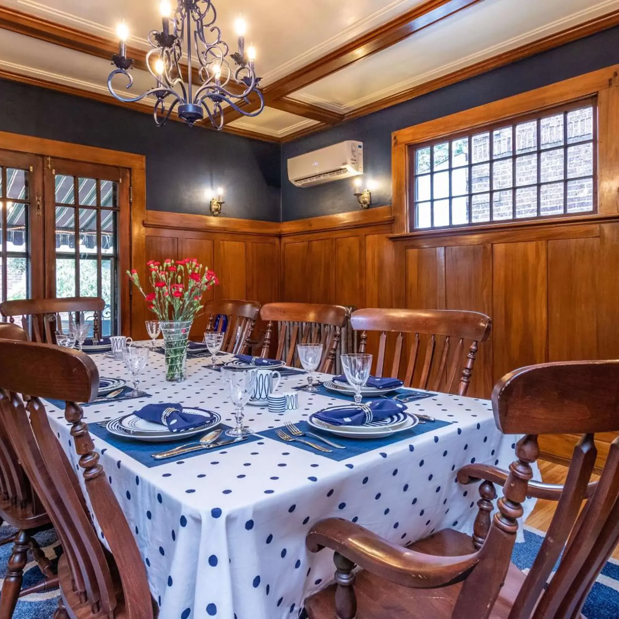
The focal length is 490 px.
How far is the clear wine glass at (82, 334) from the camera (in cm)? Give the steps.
Edge pixels: (77, 314), (81, 350)
True size ≈ 16.0 cm
Apparent size = sqrt((81 - 77)^2 + (350 - 314)^2) = 36 px
Depth = focal length * true size / apparent size = 490 * 16.0 / 36 = 217.8 cm
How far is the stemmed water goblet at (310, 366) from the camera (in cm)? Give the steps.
Edge pixels: (309, 343), (309, 391)
True size ≈ 15.0 cm
Apparent size = 391 - 343 = 48 px
Depth = focal length * true size / apparent size = 490 * 15.0 / 48 = 153.1 cm
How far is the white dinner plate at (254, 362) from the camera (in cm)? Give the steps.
Edge pixels: (224, 364), (284, 363)
True size ≈ 23.7 cm
Apparent size = sqrt((284 - 224)^2 + (364 - 363)^2) = 60 px
Depth = focal length * true size / apparent size = 490 * 23.7 / 60 = 193.6 cm
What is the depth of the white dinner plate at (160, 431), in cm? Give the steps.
Edge pixels: (106, 430), (220, 416)
True size ≈ 25.3 cm
Apparent size = sqrt((220 - 106)^2 + (430 - 416)^2) = 115 px
Depth = focal length * true size / apparent size = 490 * 25.3 / 115 = 107.8 cm
